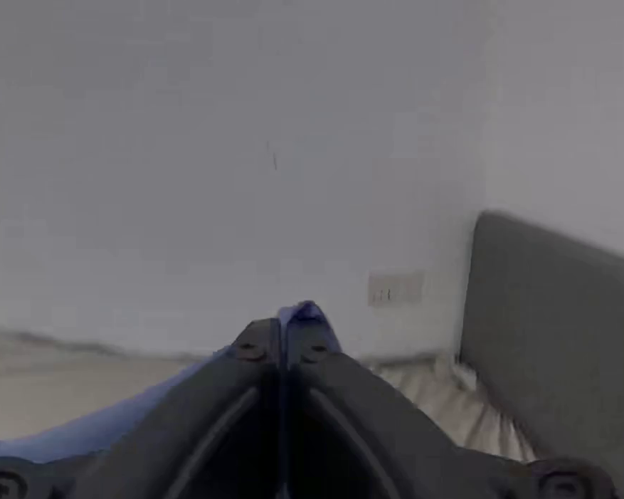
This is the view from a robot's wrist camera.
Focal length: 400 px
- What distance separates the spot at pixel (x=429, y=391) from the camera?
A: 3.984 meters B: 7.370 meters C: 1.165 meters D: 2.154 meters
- C
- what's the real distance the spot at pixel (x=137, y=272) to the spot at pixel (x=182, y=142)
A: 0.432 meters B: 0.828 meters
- A
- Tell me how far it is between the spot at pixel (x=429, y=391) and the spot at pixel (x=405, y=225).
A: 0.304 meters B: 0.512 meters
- B
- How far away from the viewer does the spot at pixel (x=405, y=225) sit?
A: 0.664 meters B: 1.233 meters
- B
